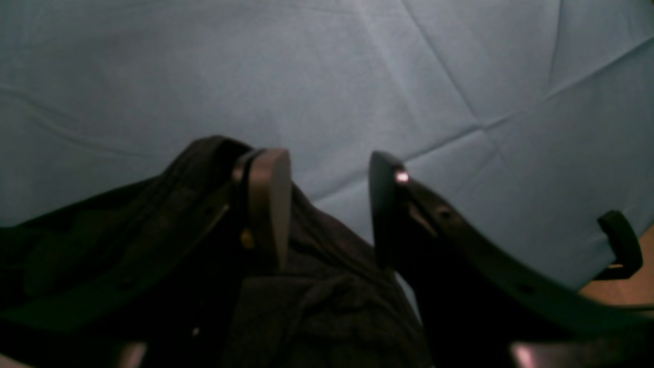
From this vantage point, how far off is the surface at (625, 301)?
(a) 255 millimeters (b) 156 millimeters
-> (a) 255 millimeters
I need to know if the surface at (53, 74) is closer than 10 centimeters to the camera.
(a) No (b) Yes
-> (a) No
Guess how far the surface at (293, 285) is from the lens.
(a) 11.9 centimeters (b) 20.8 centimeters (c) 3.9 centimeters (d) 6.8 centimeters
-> (b) 20.8 centimeters
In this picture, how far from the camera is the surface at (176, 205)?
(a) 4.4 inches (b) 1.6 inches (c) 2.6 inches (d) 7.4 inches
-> (d) 7.4 inches
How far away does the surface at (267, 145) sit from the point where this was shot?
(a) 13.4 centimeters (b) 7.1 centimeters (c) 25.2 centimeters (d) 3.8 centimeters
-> (c) 25.2 centimeters
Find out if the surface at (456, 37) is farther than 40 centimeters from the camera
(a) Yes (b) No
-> (b) No
